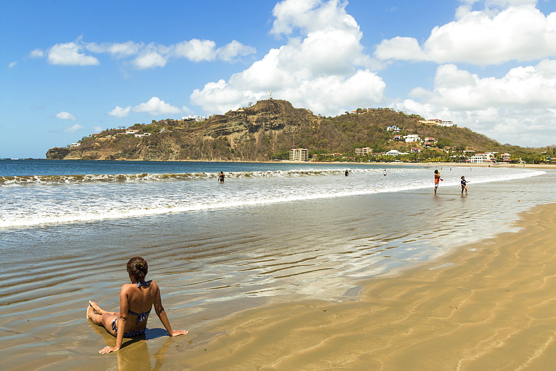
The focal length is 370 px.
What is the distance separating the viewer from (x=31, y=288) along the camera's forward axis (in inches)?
216

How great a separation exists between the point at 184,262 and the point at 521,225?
10199 mm

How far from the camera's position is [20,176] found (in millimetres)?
38750

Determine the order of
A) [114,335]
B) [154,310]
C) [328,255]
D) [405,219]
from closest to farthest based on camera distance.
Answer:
[114,335], [154,310], [328,255], [405,219]

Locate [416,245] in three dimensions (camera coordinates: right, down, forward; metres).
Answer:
(3.23, 1.39, 8.55)

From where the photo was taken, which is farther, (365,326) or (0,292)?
(0,292)

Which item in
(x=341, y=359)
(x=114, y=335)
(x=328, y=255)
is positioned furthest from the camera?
(x=328, y=255)

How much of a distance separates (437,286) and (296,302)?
2.24 meters

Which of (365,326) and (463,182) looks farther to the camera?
(463,182)

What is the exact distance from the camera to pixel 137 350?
3652 millimetres

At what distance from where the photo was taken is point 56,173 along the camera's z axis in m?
61.9

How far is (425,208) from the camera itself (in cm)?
1596

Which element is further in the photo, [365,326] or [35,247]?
[35,247]

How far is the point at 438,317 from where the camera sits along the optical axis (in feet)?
14.0

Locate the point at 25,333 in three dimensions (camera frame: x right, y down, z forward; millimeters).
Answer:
(-2708, 1588, 3941)

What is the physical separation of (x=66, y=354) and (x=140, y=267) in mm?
1002

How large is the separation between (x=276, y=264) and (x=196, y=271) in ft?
4.75

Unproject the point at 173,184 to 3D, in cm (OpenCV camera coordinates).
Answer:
(-989, -13, 3472)

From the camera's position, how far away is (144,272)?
3.93 m

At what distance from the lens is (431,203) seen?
1800 cm

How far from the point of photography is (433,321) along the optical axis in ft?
13.6

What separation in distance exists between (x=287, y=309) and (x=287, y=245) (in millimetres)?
3957

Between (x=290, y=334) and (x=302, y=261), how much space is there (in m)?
3.21
